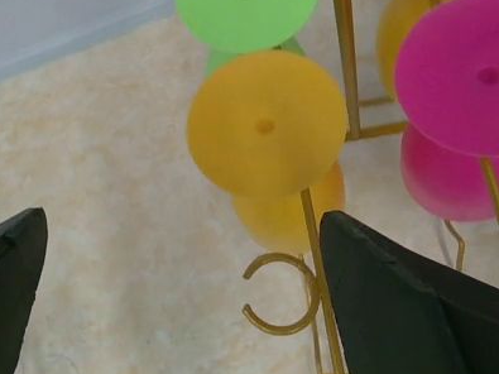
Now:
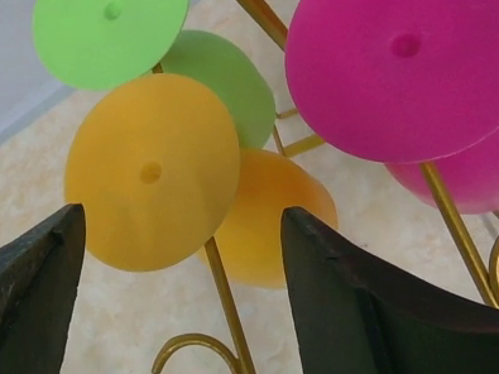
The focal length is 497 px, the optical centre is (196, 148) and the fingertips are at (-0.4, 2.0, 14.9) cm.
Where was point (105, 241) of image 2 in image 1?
[218, 173]
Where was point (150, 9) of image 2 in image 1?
out of view
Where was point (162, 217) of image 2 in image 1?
[272, 163]
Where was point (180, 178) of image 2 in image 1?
[289, 136]
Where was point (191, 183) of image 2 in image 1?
[299, 141]
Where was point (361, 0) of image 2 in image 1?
[462, 36]
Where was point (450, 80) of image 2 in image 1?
out of view
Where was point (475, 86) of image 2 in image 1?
out of view
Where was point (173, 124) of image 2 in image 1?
[291, 93]
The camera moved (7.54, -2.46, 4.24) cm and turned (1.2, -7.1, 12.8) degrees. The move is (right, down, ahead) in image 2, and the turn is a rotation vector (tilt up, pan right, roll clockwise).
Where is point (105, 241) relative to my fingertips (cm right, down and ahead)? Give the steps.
Match in image 1: (218, 173)
Lens distortion: small
With the camera's turn undone = (218, 173) rotated by (-1.2, 7.1, -12.8) degrees = (286, 171)
Parallax in x = 286 - 105 = 181 px
Pixels from centre = 286 - 196 = 90 px
Depth = (focal length * move right - pixels from centre * move ahead) / parallax = (497 * 7.54 - 90 * 4.24) / 181 = (3747.38 - 381.6) / 181 = 3365.78 / 181 = 18.6 cm
Right of the camera = (x - centre x) * depth / focal length = (105 - 196) * 18.6 / 497 = -3.4 cm
Down from the camera = (y - centre y) * depth / focal length = (241 - 148) * 18.6 / 497 = 3.5 cm
Offset = (right, down, depth) - fingertips = (-3.4, 3.5, 18.6) - (-0.4, 2.0, 14.9) = (-3.0, 1.5, 3.7) cm
Would the fingertips close on that exact spot? no
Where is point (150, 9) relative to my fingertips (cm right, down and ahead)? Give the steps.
Match in image 1: out of view, so can't triangulate
Depth by eye ≈ 20.5 cm
Right of the camera = (x - centre x) * depth / focal length = (150 - 196) * 20.5 / 497 = -1.9 cm
Down from the camera = (y - centre y) * depth / focal length = (9 - 148) * 20.5 / 497 = -5.7 cm
Offset = (right, down, depth) - fingertips = (-1.9, -5.7, 20.5) - (-0.4, 2.0, 14.9) = (-1.5, -7.7, 5.6) cm
Would the fingertips close on that exact spot? no
